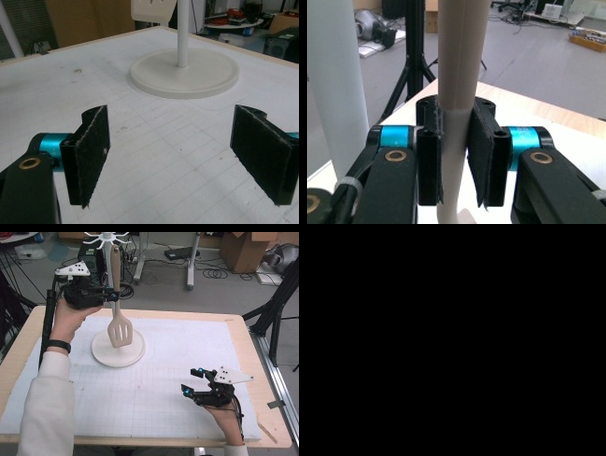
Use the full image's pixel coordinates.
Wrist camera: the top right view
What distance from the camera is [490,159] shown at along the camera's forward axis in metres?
0.08

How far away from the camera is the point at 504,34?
2.96 metres

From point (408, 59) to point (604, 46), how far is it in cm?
221.4

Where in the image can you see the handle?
(459, 37)

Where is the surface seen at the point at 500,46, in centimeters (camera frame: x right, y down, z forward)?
(44.8, -67.8, 262.6)

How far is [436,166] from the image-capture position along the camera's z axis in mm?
82

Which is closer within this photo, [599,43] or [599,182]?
[599,182]

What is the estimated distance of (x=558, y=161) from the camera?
0.07 metres

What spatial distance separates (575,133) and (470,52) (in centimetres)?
55.0

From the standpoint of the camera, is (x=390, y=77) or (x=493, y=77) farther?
(x=493, y=77)

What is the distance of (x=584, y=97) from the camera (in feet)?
6.42

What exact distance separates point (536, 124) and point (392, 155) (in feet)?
1.79

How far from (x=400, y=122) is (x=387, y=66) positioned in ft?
5.36

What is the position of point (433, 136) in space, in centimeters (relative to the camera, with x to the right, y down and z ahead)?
(-0.8, 0.8, 7.9)

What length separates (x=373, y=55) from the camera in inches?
86.43

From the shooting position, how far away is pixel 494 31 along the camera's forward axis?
9.869 ft

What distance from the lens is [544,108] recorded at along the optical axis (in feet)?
2.15
